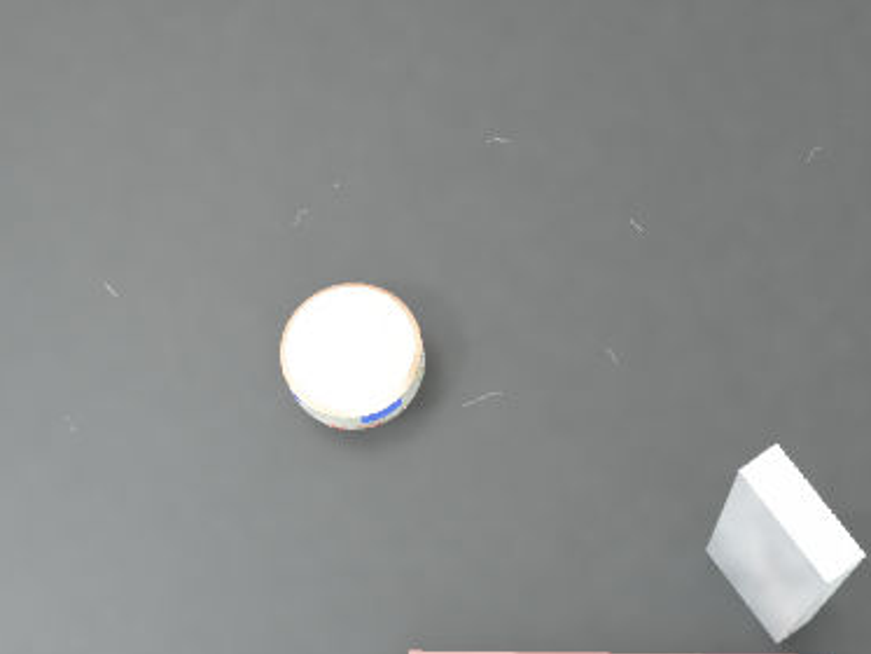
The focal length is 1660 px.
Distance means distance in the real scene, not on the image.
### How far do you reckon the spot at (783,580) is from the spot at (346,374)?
29.2cm

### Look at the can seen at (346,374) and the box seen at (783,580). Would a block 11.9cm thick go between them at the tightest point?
Yes

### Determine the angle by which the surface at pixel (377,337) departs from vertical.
90 deg

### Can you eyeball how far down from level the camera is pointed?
70 deg

